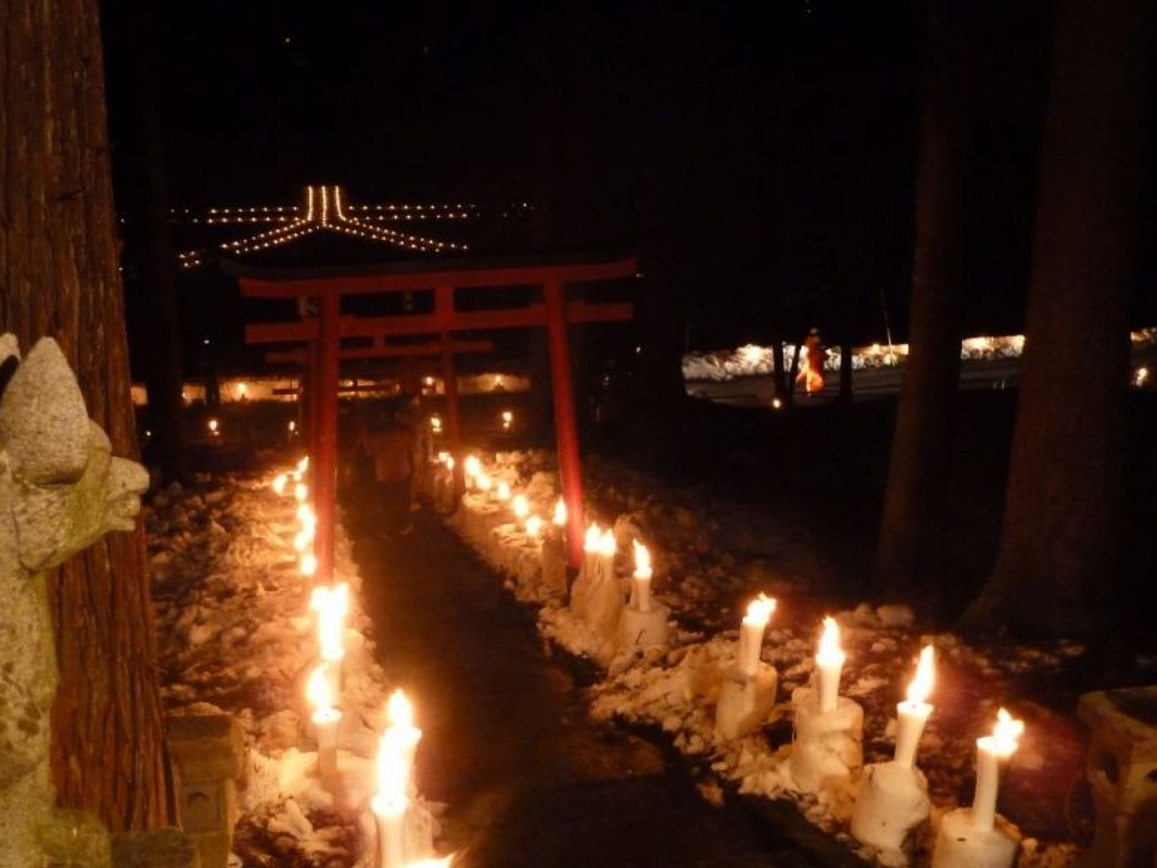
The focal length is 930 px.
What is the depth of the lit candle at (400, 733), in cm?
393.6
